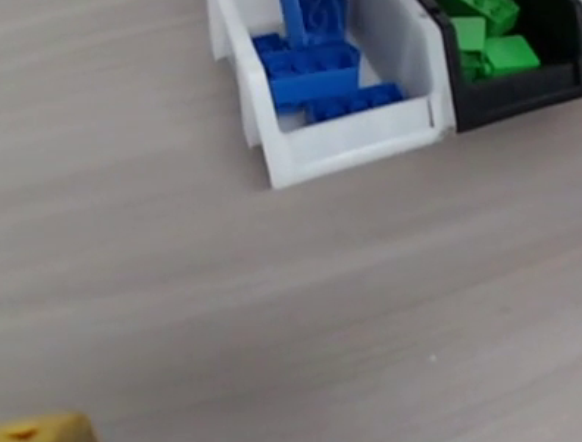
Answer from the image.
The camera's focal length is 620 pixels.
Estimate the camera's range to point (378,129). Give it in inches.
about 14.2 in
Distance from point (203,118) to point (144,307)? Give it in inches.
about 5.7 in
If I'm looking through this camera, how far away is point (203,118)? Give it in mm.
about 417 mm
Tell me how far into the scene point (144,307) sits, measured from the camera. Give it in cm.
about 33.8 cm
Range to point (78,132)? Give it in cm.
about 40.9 cm
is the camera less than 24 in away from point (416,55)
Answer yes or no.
yes
